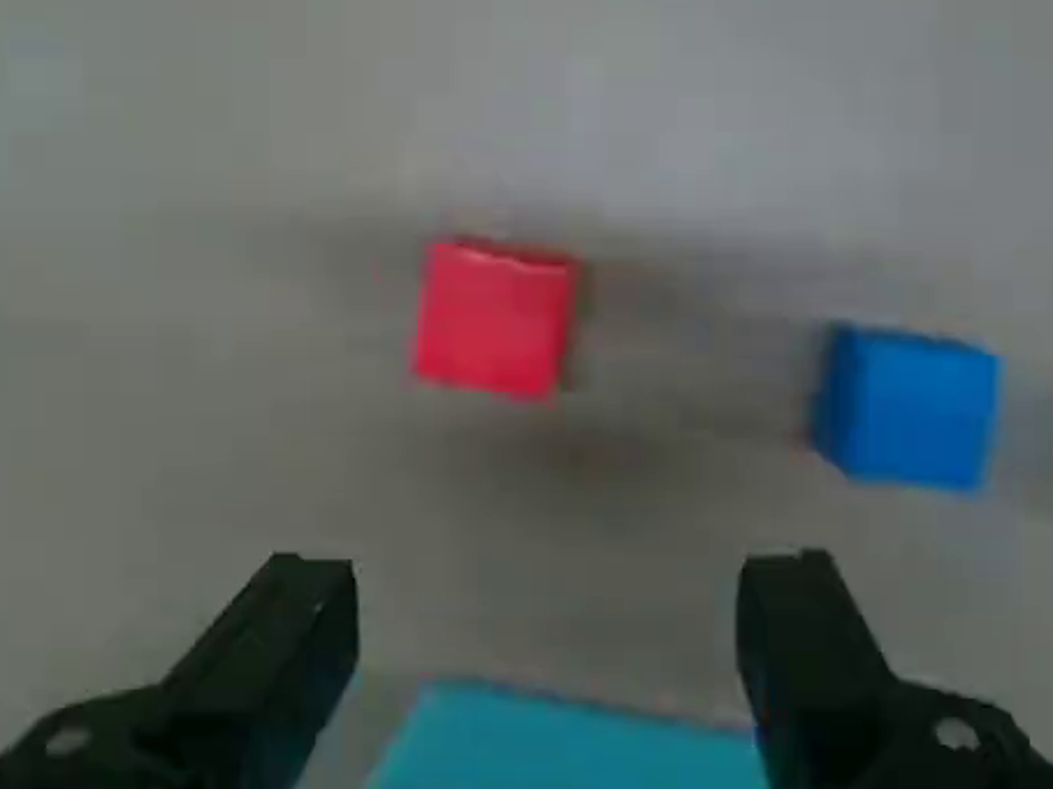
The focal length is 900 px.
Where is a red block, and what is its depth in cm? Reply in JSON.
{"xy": [495, 321], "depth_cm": 31.9}
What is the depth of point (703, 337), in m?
0.36
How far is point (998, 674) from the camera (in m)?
0.38
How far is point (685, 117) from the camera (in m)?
0.35
